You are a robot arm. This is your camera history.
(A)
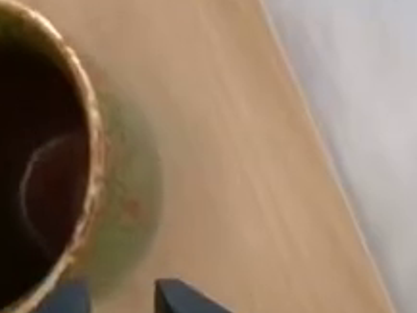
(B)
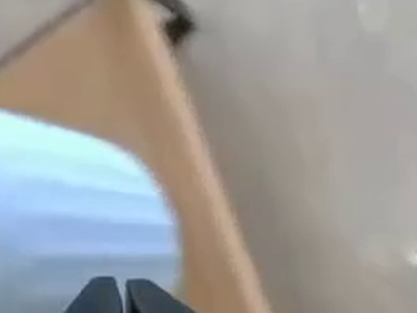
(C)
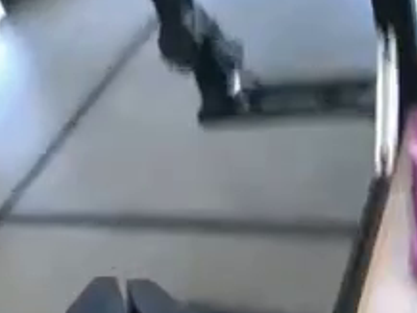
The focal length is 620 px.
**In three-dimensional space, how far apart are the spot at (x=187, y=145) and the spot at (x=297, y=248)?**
719 mm.

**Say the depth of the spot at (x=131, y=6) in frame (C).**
3656 mm.

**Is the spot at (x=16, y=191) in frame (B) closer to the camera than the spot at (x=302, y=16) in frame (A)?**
Yes.

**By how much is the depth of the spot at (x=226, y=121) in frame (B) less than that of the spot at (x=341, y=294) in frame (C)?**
369 mm.

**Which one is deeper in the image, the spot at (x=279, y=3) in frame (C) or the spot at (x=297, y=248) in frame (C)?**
The spot at (x=279, y=3) in frame (C).

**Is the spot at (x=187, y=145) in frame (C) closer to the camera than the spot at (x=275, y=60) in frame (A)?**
No.

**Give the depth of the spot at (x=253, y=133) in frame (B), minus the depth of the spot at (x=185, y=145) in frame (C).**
-2153 mm.

